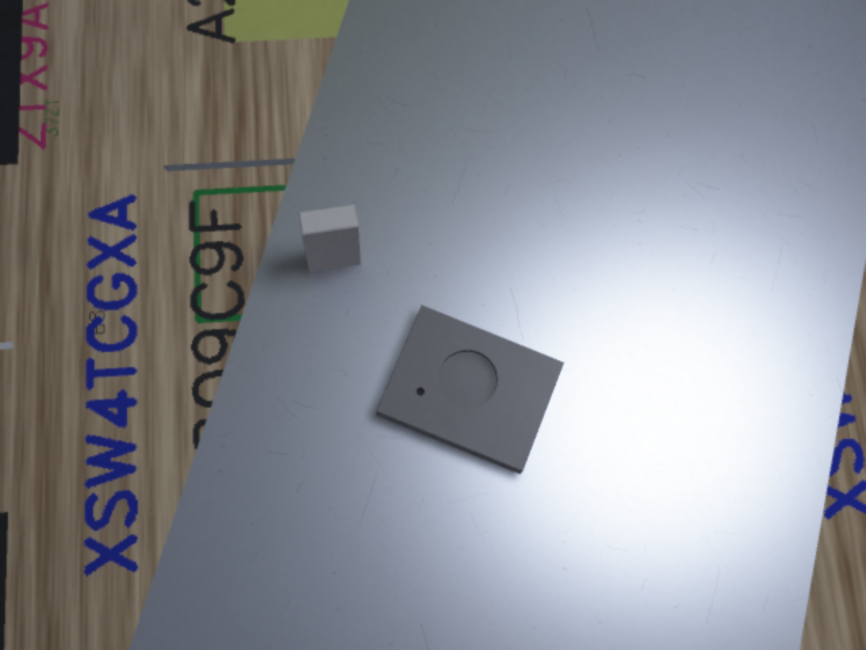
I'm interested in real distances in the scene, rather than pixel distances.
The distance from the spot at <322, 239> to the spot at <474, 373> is 112 millimeters.
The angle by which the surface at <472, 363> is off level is 0 degrees.
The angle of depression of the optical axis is 74 degrees.
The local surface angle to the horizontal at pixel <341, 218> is 0 degrees.
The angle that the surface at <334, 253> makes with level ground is 90 degrees.
